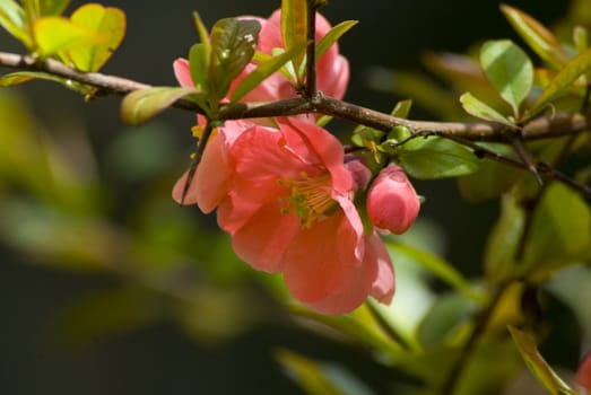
### The pink flower bud at pixel (392, 201) closer than 10 centimeters to the lens?
No

### The pink flower petal at pixel (318, 262) closer than 50 centimeters to the lens?
Yes

### The flower center at pixel (307, 198) closer than 60 centimeters to the lens?
Yes

### The surface at (394, 148) closer than 50 centimeters to the lens?
Yes

